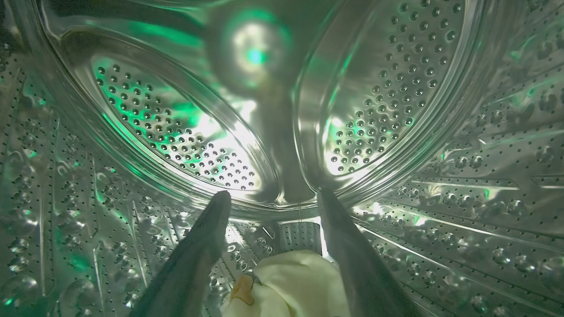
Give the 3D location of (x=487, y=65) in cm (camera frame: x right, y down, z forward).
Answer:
(19.5, -8.9, 20.4)

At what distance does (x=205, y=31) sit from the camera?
0.750ft

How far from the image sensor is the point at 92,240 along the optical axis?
22.8cm

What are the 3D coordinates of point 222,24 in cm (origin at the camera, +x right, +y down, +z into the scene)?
(-6.2, -13.8, 22.4)

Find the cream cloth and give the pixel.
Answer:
[298, 282]

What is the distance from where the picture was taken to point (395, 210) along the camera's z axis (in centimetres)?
28.4

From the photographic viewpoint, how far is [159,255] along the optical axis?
26.8cm

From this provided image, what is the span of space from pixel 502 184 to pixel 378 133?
131mm

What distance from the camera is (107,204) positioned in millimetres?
260

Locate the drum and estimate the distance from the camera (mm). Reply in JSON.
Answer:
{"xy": [398, 87], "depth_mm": 250}

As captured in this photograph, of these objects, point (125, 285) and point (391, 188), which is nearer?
point (125, 285)

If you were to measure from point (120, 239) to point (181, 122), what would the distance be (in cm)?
15.8

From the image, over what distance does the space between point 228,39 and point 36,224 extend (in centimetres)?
26.0

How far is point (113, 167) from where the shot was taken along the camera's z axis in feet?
0.947

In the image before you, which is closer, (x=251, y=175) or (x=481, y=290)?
(x=481, y=290)

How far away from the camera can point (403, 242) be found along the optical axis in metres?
0.251

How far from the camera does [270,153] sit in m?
0.314

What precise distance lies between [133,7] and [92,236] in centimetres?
24.4

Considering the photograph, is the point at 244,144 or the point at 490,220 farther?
the point at 244,144
